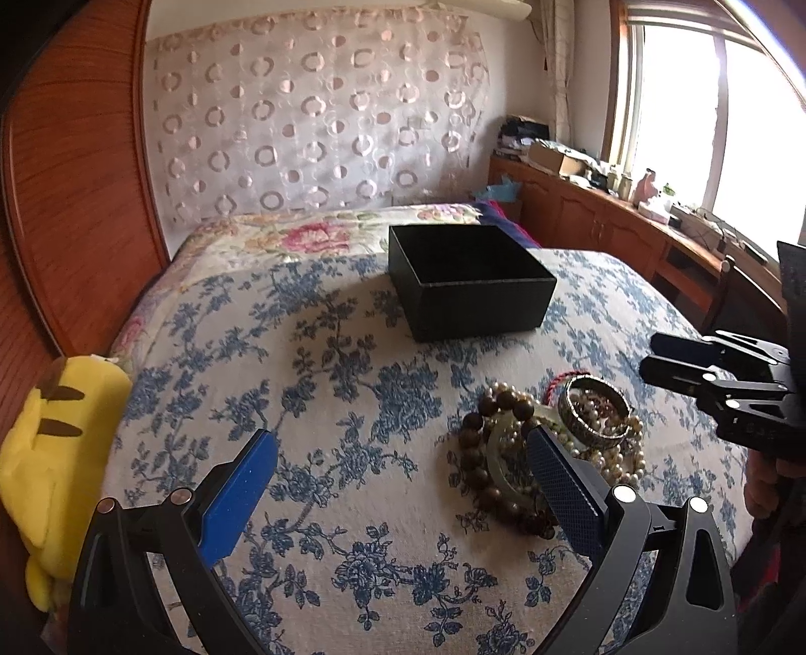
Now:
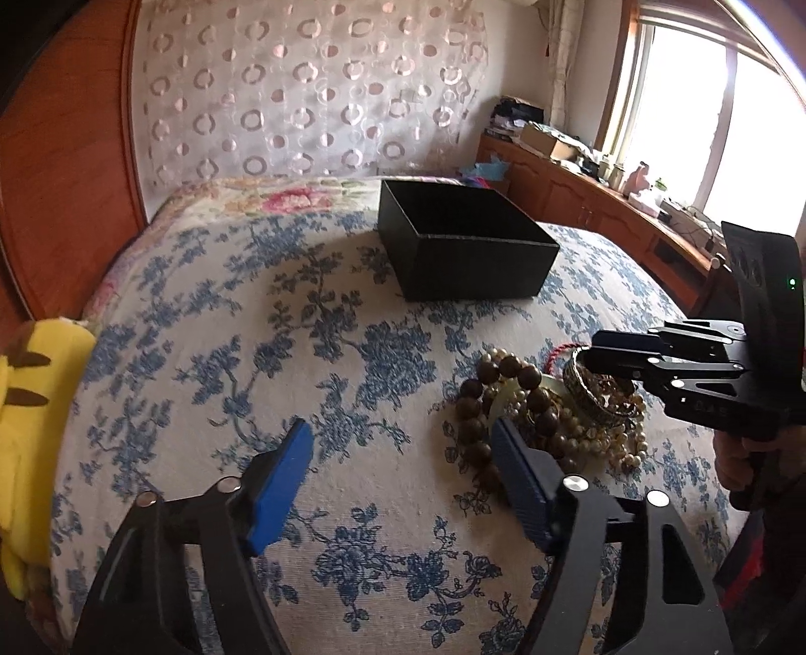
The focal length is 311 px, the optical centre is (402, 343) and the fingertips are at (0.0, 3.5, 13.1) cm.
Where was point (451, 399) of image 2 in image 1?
[455, 431]
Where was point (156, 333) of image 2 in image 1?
[191, 377]
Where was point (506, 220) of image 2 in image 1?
[507, 257]
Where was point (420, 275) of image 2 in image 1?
[426, 319]
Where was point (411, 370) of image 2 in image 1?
[420, 407]
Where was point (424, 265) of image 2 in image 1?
[429, 311]
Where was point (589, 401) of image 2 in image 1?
[579, 427]
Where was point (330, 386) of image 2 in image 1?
[348, 423]
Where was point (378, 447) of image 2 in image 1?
[389, 475]
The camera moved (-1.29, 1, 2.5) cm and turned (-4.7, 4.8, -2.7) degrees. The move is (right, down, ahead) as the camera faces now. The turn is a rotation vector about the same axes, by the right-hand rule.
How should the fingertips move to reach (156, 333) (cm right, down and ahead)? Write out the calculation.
In image 1: (191, 377)
Lens distortion: too large to triangulate
Depth ≈ 17.9 cm
Right of the camera ≈ -18.5 cm
Down from the camera ≈ -0.7 cm
From the fingertips = (right, down, depth) - fingertips = (-18.5, -0.7, 17.9) - (0.0, 3.5, 13.1) = (-18.5, -4.2, 4.8) cm
If I closed now, would that point be between the fingertips? no
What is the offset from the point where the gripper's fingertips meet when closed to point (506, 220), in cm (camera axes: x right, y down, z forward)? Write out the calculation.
In image 1: (507, 257)
Lens distortion: too large to triangulate
Depth ≈ 29.2 cm
Right of the camera ≈ 10.8 cm
Down from the camera ≈ -12.8 cm
From the fingertips = (right, down, depth) - fingertips = (10.8, -12.8, 29.2) - (0.0, 3.5, 13.1) = (10.8, -16.3, 16.1) cm
If I closed now, would that point be between the fingertips? no
